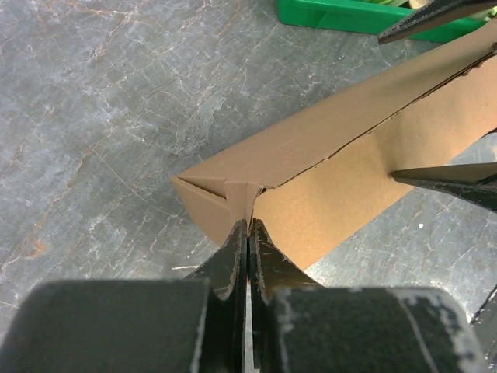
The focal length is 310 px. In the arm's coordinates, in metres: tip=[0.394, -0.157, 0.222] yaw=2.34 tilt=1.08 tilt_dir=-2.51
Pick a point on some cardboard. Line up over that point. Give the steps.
Cardboard: at (373, 141)
Going straight down, the gripper lands at: (207, 240)
Error right in the picture ≈ 0.091 m
Error up in the picture ≈ 0.058 m
Picture right, in the arm's axes = (cos(yaw), sin(yaw)) = (cos(2.34), sin(2.34)) = (-0.696, 0.718)
Picture up, in the arm's axes = (-sin(yaw), cos(yaw)) = (-0.718, -0.696)
Move = error right × picture right + error up × picture up = 0.091 × (-0.696, 0.718) + 0.058 × (-0.718, -0.696) = (-0.105, 0.025) m
Goal = tip + move = (0.394, -0.157) + (-0.105, 0.025) = (0.289, -0.132) m
Distance to move = √((-0.105)² + 0.025²) = 0.108 m
Lined up already (within 0.02 m)? 0.108 ≥ 0.02, so no
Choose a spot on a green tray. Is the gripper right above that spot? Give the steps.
Green tray: at (354, 15)
Going straight down, the gripper lands at: (207, 240)
Error right in the picture ≈ 0.185 m
Error up in the picture ≈ 0.294 m
Picture right, in the arm's axes = (cos(yaw), sin(yaw)) = (cos(2.34), sin(2.34)) = (-0.696, 0.718)
Picture up, in the arm's axes = (-sin(yaw), cos(yaw)) = (-0.718, -0.696)
Move = error right × picture right + error up × picture up = 0.185 × (-0.696, 0.718) + 0.294 × (-0.718, -0.696) = (-0.340, -0.072) m
Goal = tip + move = (0.394, -0.157) + (-0.340, -0.072) = (0.054, -0.229) m
Distance to move = √((-0.340)² + (-0.072)²) = 0.348 m
Lined up (within 0.02 m)? 0.348 ≥ 0.02, so no
